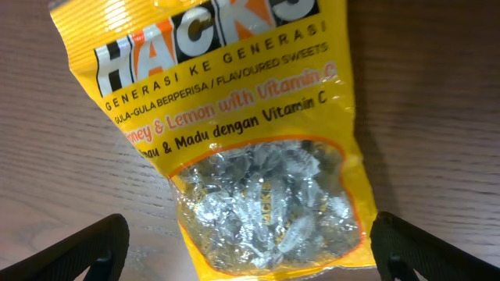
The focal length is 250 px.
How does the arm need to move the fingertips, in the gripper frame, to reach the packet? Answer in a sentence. Using the gripper's own axes, the move from the fingertips to the packet is 1.1 centimeters left, 5.4 centimeters up and 1.9 centimeters forward.
